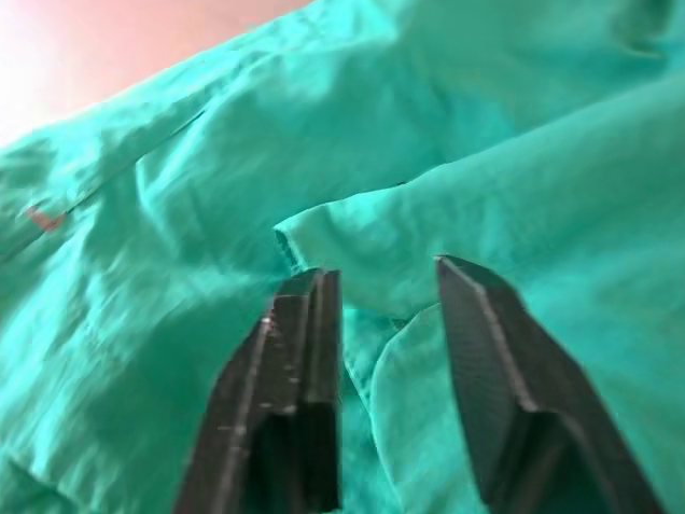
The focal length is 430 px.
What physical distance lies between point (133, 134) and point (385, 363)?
0.130 meters

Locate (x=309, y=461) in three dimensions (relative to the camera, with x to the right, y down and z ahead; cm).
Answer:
(-0.5, 3.2, 6.5)

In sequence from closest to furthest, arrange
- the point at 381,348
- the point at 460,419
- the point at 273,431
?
the point at 273,431, the point at 460,419, the point at 381,348

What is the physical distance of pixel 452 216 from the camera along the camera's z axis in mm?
134

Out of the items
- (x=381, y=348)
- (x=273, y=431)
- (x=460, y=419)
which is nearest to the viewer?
(x=273, y=431)

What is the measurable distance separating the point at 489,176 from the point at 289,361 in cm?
9.8

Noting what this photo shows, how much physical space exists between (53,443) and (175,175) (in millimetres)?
91

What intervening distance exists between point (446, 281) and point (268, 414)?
0.052 m

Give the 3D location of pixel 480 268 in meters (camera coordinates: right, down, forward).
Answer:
(0.029, 0.002, 0.089)

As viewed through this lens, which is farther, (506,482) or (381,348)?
(381,348)

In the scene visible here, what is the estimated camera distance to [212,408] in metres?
0.062

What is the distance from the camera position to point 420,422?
0.114m

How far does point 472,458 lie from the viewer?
0.077 m

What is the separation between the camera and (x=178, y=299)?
0.127 meters

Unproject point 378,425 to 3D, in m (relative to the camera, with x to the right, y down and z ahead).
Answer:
(0.010, 0.046, 0.116)

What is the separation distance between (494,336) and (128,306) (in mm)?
106

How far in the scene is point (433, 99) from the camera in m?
0.169

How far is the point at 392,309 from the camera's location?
5.21 inches

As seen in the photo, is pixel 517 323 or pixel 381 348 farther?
pixel 381 348

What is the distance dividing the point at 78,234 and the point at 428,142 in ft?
0.434

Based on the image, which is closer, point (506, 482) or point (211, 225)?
point (506, 482)

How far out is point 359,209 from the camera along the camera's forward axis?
0.449 ft

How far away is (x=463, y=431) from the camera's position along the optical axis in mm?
82
